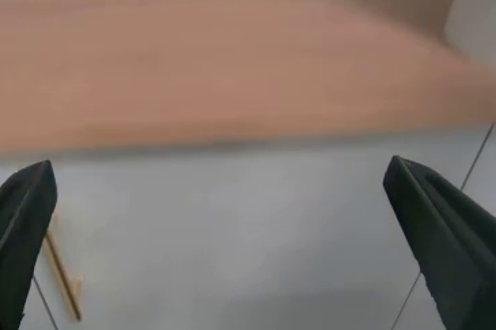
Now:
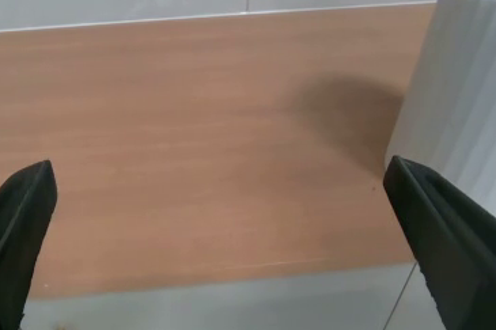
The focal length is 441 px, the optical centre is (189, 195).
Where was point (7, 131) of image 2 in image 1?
[4, 10]
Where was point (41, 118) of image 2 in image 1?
[43, 2]
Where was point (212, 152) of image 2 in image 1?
[238, 26]
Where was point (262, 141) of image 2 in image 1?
[297, 19]
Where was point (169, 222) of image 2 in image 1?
[186, 77]
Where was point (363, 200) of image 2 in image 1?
[422, 64]
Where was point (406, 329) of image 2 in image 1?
hidden
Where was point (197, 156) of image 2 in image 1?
[220, 28]
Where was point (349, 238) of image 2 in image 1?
[410, 93]
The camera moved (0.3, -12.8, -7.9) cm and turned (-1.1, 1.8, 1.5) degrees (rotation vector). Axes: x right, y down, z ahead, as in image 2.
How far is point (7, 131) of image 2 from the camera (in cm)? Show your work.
Same point in image 1: (4, 10)
Lens distortion: small
Corrected for the turn = (4, 10) rotated by (1.1, -1.8, -1.5) degrees = (-19, 2)
Shift in y = 2 − 131 = -129 px
Pixels from centre = 2 − 195 = -193 px
Depth = (focal length × move down − pixels from centre × move ahead) / shift = (441 × (-12.8) − (-193) × (-7.9)) / (-129) = (-5644.8 − 1524.7) / (-129) = -7169.5 / (-129) = 55.6 cm
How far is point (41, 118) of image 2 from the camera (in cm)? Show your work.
Same point in image 1: (43, 2)
Lens distortion: small
Corrected for the turn = (43, 2) rotated by (1.1, -1.8, -1.5) degrees = (21, -6)
Shift in y = -6 − 118 = -124 px
Pixels from centre = -6 − 195 = -201 px
Depth = (focal length × move down − pixels from centre × move ahead) / shift = (441 × (-12.8) − (-201) × (-7.9)) / (-124) = (-5644.8 − 1587.9) / (-124) = -7232.7 / (-124) = 58.3 cm
